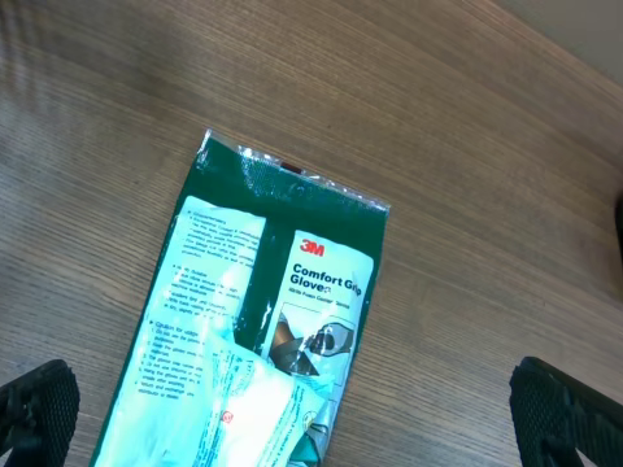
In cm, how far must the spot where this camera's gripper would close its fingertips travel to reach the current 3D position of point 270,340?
15.7

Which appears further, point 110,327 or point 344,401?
point 344,401

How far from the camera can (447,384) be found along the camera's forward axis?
0.29m

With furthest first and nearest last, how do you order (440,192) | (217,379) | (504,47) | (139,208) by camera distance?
(504,47), (440,192), (139,208), (217,379)

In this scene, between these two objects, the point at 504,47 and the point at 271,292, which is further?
the point at 504,47

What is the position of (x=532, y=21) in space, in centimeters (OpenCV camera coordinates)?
(21.4, -20.5, 40.9)

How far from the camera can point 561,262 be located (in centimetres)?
35.2

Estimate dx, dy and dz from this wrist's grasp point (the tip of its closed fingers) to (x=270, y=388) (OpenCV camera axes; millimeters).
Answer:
(-20, 54, 144)

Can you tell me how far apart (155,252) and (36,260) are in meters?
0.06

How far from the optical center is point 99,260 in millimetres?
240

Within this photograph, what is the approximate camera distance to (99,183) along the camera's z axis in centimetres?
24.9

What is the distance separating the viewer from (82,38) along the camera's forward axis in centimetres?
26.6

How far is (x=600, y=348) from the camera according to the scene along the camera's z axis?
34.5 centimetres

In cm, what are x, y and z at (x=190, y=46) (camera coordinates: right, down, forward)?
(-8.4, -13.0, 28.9)

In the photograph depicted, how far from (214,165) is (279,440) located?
6.70 inches

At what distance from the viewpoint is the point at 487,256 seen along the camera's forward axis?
1.080ft

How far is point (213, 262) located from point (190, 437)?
96 mm

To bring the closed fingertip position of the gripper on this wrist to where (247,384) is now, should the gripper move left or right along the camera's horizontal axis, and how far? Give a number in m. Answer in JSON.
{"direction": "left", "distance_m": 0.033}

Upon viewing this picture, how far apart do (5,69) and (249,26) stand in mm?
160

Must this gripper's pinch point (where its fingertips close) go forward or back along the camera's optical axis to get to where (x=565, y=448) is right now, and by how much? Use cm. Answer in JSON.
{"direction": "back", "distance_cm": 1.9}

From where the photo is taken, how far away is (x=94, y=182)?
24.9 centimetres

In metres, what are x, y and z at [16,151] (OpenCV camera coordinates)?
(-0.172, -0.048, 0.239)

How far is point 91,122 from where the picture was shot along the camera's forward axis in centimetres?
25.6

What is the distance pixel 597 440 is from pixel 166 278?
0.710 feet

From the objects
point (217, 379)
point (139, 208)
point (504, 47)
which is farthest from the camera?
point (504, 47)

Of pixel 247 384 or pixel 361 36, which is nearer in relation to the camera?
pixel 247 384

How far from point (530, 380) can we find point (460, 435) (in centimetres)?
23.5
